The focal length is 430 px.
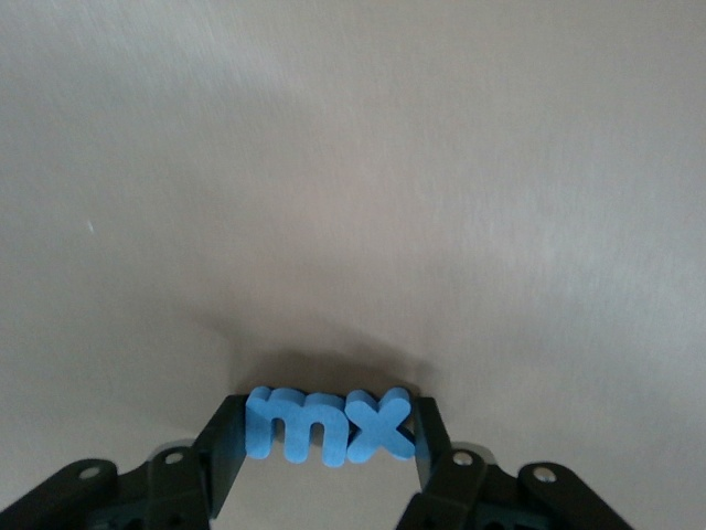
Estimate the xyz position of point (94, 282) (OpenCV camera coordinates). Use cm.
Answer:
(-8.8, 0.4, 14.2)

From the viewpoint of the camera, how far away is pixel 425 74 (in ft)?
0.433

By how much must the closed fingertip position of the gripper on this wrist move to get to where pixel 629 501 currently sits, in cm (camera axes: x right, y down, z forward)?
(11.7, 2.8, 0.1)

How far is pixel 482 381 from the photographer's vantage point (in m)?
0.153

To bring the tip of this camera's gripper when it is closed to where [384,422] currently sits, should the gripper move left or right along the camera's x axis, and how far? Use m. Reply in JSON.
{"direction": "right", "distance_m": 0.020}

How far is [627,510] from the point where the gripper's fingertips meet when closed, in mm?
120

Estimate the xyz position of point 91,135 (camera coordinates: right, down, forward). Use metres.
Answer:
(-0.083, -0.042, 0.133)

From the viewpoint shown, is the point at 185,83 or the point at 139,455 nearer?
the point at 185,83

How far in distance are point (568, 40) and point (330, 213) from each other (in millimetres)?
91

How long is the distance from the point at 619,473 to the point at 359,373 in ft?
0.356

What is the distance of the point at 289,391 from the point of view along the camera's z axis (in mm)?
149

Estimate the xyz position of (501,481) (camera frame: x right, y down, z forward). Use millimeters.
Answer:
(37, 55, 109)

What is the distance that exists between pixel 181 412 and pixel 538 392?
129 millimetres

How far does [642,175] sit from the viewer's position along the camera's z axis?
0.140 metres

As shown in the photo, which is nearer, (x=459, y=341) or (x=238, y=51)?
(x=238, y=51)

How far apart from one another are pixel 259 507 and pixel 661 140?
7.51 inches

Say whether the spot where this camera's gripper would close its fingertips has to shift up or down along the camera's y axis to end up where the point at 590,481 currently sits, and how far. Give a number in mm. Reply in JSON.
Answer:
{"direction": "down", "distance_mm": 19}

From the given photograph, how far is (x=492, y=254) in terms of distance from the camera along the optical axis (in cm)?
14.4

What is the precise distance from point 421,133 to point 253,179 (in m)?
0.056

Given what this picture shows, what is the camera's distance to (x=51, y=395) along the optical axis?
0.150 meters

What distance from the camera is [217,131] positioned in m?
0.134

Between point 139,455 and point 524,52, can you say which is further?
point 139,455

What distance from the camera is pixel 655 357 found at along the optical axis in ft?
0.502

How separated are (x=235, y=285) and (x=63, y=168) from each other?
0.213 feet

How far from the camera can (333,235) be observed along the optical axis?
141 millimetres
